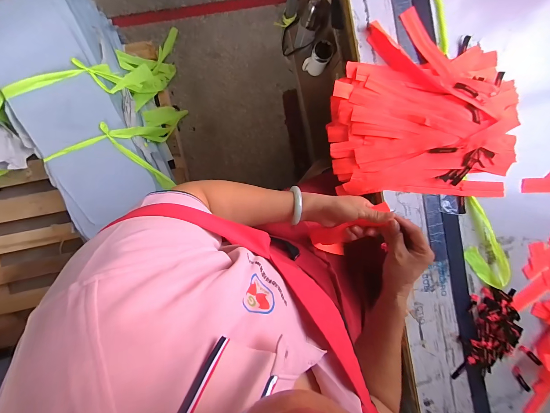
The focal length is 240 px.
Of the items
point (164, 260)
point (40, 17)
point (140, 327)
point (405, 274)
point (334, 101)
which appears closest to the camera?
point (140, 327)

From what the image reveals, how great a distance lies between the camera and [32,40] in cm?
85.5

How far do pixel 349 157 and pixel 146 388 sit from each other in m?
0.49

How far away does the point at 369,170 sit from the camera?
509mm

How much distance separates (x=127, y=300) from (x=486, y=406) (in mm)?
834

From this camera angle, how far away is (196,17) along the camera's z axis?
1147mm

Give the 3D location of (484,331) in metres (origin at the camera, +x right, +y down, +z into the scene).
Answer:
(0.477, 0.284, 0.551)

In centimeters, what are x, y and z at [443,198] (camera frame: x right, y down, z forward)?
(37.0, -1.7, 52.9)

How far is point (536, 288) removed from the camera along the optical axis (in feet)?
1.93

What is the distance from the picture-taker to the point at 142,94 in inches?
38.18

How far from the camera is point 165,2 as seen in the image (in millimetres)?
1104

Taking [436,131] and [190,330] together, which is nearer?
[190,330]

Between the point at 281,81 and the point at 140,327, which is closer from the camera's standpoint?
the point at 140,327

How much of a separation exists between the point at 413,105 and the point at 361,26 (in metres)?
0.20

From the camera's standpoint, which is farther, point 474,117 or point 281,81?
point 281,81

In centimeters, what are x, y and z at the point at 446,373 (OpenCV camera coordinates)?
(39.7, 38.6, 55.9)

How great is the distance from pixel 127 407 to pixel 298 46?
1171 mm

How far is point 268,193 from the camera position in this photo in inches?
16.09

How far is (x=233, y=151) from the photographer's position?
122.2 cm

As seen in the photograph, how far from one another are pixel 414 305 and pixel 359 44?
22.58 inches

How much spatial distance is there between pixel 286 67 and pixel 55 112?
98.7 cm

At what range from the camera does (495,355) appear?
55.7cm

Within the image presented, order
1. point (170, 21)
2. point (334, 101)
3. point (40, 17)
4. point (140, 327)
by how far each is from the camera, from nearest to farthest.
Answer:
point (140, 327)
point (334, 101)
point (40, 17)
point (170, 21)
